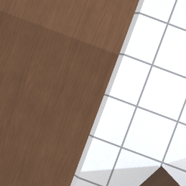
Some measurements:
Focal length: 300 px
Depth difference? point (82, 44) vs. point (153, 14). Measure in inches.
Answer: 33.2
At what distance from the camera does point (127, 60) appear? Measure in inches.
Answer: 4.7
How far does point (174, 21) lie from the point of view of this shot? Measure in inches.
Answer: 4.7
